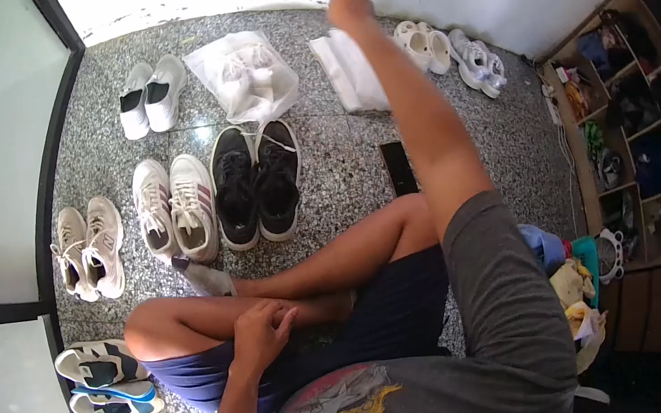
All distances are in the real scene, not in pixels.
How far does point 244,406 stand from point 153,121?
2.243 feet

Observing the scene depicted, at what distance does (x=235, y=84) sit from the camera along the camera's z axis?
0.594 m

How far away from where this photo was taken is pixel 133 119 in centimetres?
54.4

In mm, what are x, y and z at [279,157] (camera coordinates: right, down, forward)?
(-114, -111, 609)

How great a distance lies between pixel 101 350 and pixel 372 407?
64.4 cm

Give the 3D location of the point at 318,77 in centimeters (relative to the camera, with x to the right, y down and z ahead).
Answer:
(-3.0, -39.0, 77.6)

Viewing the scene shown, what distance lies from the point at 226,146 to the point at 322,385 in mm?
538

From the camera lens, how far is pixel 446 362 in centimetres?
23.0

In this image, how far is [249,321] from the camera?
0.410m

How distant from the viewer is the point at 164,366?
349 mm

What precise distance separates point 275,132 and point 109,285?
548mm

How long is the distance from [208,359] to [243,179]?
1.199 feet

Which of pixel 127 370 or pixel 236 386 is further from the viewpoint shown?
pixel 127 370

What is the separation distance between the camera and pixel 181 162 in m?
0.587

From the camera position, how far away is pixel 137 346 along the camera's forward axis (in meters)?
0.342

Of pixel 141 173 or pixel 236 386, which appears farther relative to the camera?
pixel 141 173

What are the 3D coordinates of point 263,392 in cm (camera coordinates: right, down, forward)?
(-12.4, 37.6, 45.5)

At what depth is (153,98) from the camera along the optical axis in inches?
23.14

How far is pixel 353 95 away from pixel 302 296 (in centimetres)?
56.0

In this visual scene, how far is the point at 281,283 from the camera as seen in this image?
21.75 inches
